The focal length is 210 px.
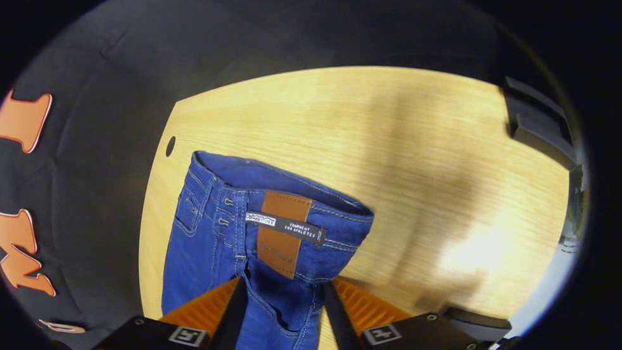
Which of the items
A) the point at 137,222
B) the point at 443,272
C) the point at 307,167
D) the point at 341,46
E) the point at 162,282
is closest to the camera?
the point at 443,272

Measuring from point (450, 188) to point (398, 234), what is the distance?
5.2 cm

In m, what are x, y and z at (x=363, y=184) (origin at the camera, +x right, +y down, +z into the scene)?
(0.039, 0.007, 0.149)

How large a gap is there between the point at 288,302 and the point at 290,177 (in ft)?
0.39

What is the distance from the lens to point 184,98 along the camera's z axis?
0.51 m

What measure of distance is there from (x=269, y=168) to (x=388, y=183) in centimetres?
11.2

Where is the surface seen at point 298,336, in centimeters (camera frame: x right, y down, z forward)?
(-0.3, 13.8, 10.8)

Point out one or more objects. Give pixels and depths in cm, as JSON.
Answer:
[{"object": "jeans", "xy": [253, 241], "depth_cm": 14.6}, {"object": "table", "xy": [412, 171], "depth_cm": 13.2}]

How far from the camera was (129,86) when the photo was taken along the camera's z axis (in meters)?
0.33

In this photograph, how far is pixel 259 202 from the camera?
15.0 centimetres

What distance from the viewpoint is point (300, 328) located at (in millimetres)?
110

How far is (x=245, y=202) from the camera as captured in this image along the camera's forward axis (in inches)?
6.04

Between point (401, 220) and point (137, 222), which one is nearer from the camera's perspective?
point (401, 220)

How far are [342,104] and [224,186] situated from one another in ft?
0.51

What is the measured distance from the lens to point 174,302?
0.803 feet

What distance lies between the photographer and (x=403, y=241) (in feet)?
0.40

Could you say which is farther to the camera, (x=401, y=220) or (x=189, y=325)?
(x=401, y=220)

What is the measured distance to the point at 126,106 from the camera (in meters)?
0.34
